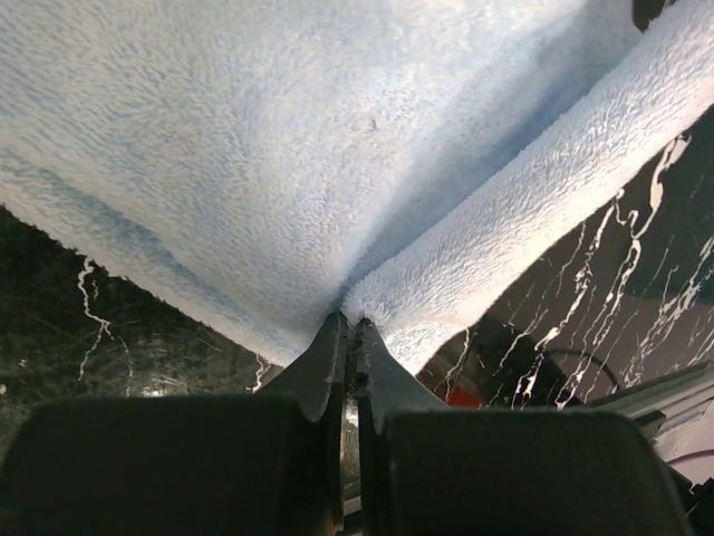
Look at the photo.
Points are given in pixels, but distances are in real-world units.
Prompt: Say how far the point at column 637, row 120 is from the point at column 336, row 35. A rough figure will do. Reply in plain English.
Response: Around 105 mm, point to point.

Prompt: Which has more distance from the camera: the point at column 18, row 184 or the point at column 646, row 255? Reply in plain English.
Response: That would be the point at column 646, row 255.

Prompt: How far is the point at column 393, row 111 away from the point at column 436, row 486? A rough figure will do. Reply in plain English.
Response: Looks like 122 mm.

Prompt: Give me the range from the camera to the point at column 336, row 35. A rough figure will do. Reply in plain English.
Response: Estimated at 114 mm.

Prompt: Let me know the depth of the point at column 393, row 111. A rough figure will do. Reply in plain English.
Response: It's 134 mm away.

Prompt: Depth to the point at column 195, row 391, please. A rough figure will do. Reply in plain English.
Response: Its depth is about 149 mm.

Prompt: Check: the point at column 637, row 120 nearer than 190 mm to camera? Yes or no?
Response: yes

